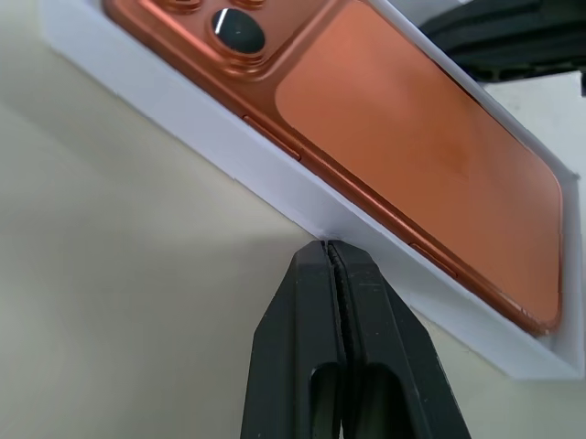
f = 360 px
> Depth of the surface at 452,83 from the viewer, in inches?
5.2 in
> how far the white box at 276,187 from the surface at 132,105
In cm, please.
4.2 cm
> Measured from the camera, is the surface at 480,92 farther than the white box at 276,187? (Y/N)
Y
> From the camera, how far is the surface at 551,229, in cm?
12.8 cm
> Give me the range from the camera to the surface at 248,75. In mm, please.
84 mm
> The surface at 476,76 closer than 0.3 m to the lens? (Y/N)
Y
